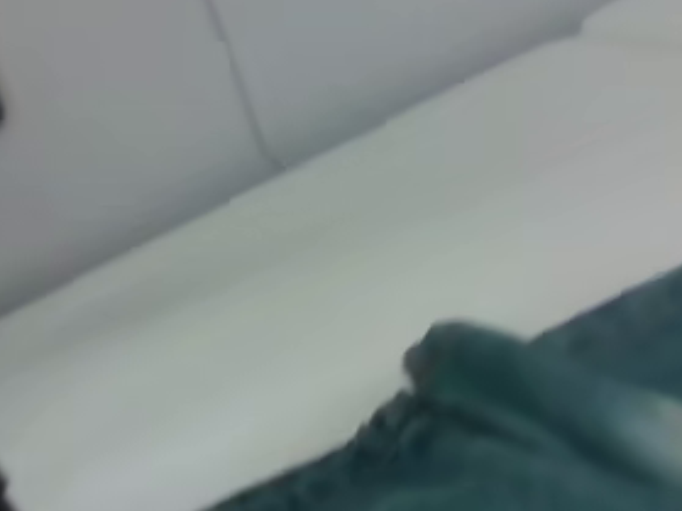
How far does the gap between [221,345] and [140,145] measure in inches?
8.84

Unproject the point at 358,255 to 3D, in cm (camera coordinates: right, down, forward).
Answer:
(0.8, 0.0, 72.3)

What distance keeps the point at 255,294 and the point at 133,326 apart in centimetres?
7.0

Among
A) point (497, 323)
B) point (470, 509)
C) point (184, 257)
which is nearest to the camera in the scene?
point (470, 509)

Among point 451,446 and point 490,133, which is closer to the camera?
point 451,446

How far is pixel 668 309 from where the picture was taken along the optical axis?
55.4cm

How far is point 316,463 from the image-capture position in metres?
0.543

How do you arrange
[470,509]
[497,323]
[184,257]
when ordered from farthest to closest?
[184,257]
[497,323]
[470,509]

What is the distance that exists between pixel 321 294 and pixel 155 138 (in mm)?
223

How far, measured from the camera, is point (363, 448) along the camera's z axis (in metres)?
0.539

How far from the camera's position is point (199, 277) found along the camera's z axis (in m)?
0.778

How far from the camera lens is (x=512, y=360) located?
1.710 ft

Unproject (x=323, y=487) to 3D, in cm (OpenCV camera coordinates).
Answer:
(-0.6, 8.3, 52.8)

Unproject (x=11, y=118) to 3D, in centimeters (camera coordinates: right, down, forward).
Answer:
(-18.8, -7.8, 83.6)

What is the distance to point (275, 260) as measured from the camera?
29.89 inches

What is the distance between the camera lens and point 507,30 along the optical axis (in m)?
0.943

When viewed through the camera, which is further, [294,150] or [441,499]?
[294,150]

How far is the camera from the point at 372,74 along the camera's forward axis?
919 millimetres

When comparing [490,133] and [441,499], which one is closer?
[441,499]

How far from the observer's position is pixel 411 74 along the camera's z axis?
0.928m

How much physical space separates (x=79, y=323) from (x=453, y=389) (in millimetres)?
306

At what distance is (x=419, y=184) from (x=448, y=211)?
53mm

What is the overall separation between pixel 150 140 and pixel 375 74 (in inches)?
5.80
